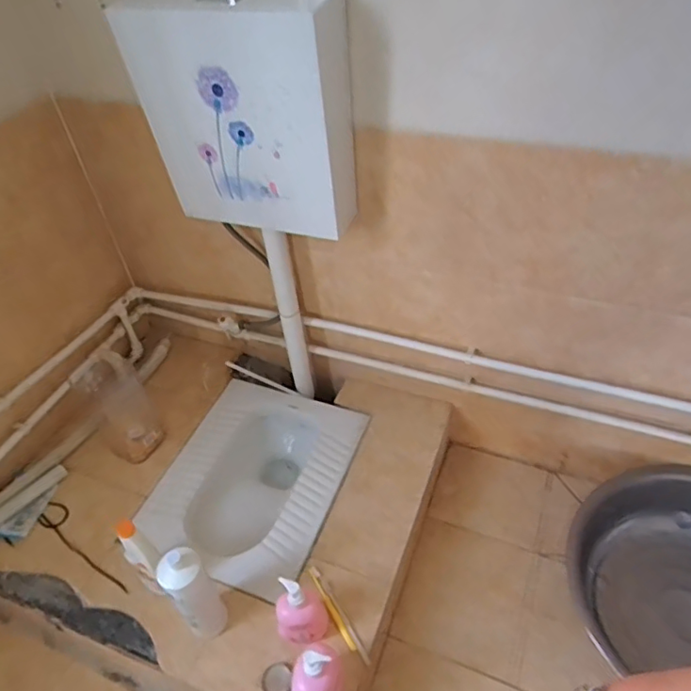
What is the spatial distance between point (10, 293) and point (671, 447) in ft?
5.209

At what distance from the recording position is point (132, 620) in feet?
3.688

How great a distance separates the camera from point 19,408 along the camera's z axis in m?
1.362

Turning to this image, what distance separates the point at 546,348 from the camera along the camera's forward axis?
4.029 feet

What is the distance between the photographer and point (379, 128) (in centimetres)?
105.4

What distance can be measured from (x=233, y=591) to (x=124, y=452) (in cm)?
47.3

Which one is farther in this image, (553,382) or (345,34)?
(553,382)

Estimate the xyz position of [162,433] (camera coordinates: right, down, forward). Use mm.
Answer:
(-475, 229, 1446)

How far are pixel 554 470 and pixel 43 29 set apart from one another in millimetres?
1598

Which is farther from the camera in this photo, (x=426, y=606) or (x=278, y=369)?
(x=278, y=369)

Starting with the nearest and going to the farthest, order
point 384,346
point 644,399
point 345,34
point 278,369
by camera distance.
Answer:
point 345,34
point 644,399
point 384,346
point 278,369

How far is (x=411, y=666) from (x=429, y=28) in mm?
1233

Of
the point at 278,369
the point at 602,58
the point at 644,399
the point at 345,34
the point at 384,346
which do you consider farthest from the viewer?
the point at 278,369

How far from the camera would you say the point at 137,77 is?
3.310ft

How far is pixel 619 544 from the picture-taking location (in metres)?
1.318

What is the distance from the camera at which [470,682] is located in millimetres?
1163

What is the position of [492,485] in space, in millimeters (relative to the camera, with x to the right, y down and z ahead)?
(400, 380, 1514)

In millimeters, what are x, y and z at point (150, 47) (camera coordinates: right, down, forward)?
(-334, -509, 952)

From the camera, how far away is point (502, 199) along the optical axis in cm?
104.5

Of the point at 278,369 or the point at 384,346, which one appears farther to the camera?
the point at 278,369

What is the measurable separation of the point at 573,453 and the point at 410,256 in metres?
0.709

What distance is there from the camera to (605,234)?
40.10 inches

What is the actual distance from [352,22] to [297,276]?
0.602m
